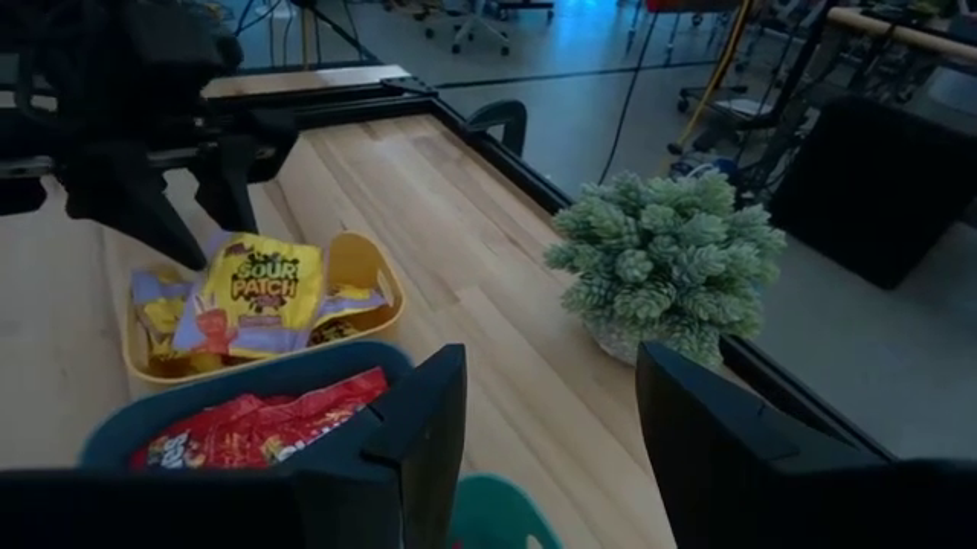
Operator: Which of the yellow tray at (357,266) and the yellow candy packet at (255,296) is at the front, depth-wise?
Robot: the yellow candy packet
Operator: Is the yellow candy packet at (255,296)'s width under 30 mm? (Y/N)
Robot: N
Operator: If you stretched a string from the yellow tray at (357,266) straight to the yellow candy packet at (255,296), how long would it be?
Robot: 8.5 cm
